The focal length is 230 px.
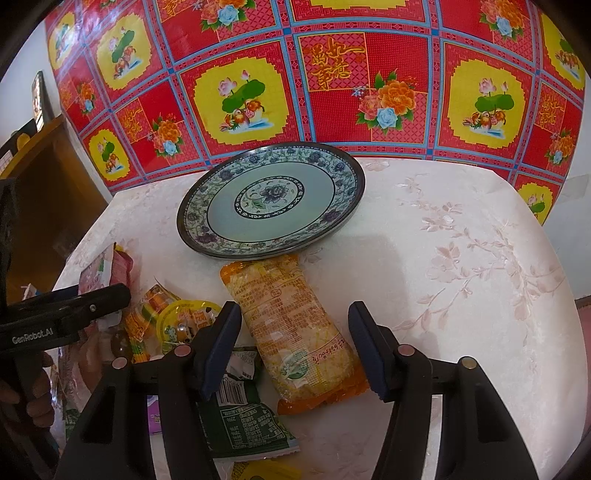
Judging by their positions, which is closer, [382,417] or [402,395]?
[402,395]

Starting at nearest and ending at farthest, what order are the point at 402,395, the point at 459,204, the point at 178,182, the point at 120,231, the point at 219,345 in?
the point at 402,395, the point at 219,345, the point at 459,204, the point at 120,231, the point at 178,182

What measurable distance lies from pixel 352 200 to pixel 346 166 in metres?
0.057

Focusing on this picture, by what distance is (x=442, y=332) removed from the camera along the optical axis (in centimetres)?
10.2

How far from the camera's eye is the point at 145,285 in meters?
0.169

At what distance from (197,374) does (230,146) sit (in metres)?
0.275

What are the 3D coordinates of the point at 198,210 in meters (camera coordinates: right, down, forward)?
(-0.097, -0.037, 0.208)

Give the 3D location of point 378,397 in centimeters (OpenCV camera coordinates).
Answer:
(4.1, 7.6, 9.1)

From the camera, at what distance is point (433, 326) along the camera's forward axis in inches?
4.18

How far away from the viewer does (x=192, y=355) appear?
0.228 ft

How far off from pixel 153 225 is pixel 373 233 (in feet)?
0.766

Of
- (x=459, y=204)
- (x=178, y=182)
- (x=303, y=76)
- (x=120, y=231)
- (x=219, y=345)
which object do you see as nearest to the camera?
(x=219, y=345)

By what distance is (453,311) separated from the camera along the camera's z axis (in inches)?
4.23

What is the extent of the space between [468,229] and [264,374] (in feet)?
0.580

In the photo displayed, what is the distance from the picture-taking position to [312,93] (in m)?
0.201

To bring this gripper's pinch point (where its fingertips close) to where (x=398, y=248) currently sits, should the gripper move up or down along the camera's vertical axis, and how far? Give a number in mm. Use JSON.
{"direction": "up", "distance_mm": 36}

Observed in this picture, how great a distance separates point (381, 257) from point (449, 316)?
0.061 m

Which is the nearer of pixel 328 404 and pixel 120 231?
pixel 328 404

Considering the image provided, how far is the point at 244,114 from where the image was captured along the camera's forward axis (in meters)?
0.230

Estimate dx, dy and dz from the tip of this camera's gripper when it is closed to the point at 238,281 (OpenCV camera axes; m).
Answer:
(-0.036, -0.016, 0.004)

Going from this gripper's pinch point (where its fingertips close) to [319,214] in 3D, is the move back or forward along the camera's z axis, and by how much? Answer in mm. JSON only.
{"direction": "forward", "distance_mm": 49}

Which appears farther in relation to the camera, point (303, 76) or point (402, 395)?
point (303, 76)

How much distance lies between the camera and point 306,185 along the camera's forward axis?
0.209 meters

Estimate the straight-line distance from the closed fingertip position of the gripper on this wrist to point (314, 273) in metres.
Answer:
0.030

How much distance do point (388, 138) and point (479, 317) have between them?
208 mm

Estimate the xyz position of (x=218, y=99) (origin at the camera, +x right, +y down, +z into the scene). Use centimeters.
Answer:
(-9.3, -17.6, 21.7)

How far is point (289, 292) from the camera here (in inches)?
4.71
